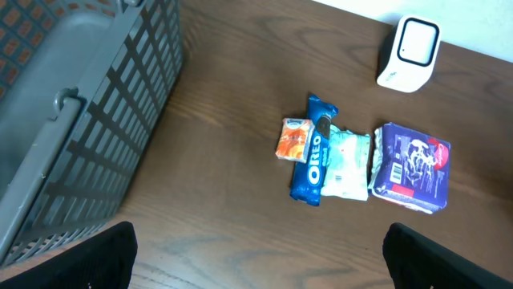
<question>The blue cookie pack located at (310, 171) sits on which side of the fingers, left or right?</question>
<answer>right</answer>
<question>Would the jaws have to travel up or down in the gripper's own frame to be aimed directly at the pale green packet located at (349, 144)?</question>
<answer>down</answer>
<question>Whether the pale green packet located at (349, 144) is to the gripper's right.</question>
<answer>yep</answer>
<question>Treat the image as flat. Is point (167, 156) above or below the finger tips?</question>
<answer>above</answer>
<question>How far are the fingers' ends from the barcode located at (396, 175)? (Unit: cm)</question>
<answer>40.2</answer>
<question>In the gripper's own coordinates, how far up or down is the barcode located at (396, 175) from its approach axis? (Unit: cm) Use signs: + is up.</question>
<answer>-16.0</answer>
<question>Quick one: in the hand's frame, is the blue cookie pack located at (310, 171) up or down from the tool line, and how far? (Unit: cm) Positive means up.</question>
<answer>-16.1</answer>
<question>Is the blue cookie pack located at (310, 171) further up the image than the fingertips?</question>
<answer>yep</answer>
